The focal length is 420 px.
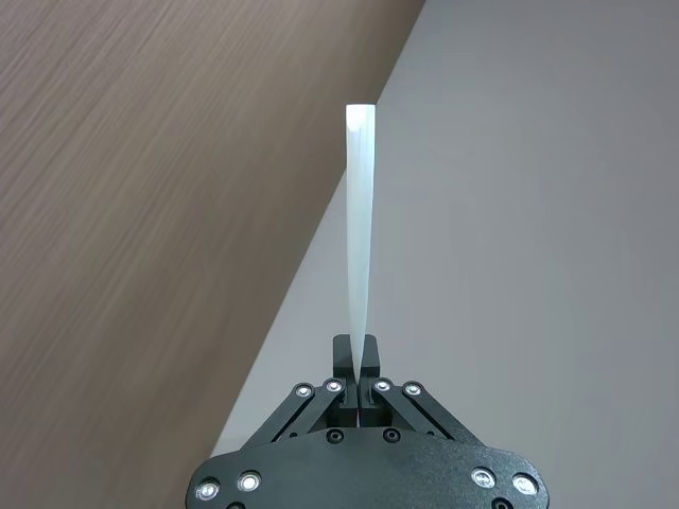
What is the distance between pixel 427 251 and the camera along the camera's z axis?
788 millimetres

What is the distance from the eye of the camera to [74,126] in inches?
11.00

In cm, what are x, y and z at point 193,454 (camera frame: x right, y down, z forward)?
(-23.1, 31.6, 66.0)

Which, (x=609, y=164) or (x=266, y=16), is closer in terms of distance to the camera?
(x=266, y=16)

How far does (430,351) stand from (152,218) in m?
0.523

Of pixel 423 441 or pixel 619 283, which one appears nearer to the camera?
pixel 423 441

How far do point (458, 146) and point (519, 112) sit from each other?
141mm

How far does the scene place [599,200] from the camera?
0.748 meters

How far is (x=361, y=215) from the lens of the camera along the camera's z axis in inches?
5.72

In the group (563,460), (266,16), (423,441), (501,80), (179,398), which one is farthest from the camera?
(501,80)

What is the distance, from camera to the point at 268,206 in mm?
606

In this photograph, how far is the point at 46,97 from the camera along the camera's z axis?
25.5cm

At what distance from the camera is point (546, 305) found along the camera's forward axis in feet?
2.325

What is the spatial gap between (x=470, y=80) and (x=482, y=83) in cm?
2.6

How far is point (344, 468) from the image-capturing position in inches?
4.26

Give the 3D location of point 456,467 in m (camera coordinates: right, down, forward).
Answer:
(0.031, 0.055, 0.108)

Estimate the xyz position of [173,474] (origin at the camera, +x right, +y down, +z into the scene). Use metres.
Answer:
(-0.245, 0.324, 0.614)

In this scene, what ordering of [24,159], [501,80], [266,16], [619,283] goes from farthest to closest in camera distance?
[501,80], [619,283], [266,16], [24,159]

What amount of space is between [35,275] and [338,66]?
543 millimetres

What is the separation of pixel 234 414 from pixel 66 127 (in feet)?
2.008

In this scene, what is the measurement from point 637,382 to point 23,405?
78.0cm

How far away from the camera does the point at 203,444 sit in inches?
26.78

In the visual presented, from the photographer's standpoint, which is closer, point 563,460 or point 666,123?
point 563,460
